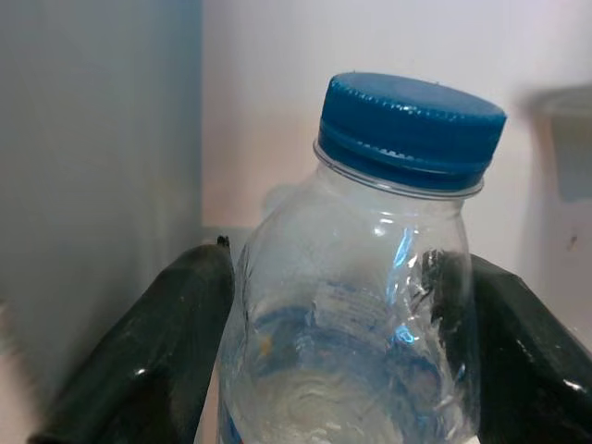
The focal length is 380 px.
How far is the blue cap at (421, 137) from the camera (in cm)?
6.5
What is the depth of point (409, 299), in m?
0.074
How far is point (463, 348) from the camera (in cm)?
7.4
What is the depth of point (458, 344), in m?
0.074
